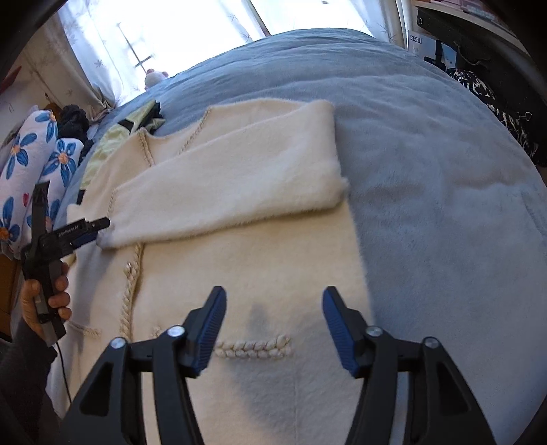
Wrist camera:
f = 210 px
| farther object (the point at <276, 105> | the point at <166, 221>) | The point at <276, 105>. |
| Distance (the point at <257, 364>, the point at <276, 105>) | 36 centimetres. |
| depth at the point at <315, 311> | 16 centimetres. |
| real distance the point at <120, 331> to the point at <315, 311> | 22 centimetres. |
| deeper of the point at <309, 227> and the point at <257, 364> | The point at <309, 227>. |
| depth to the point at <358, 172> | 22 centimetres. |
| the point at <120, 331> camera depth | 18 centimetres. |
